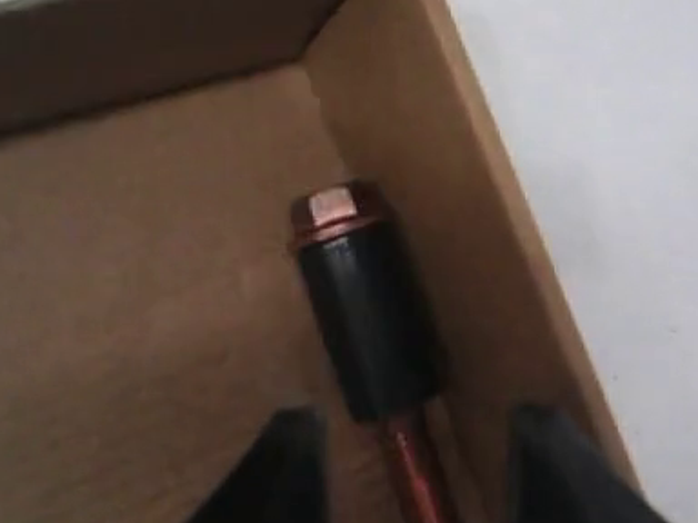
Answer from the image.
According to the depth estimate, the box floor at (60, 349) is 17.2 cm from the camera.
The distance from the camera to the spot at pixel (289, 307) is 18.7 cm.
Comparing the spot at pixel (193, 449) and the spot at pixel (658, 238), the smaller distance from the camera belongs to the spot at pixel (193, 449).
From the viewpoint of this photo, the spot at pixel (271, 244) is 18.8 cm away.
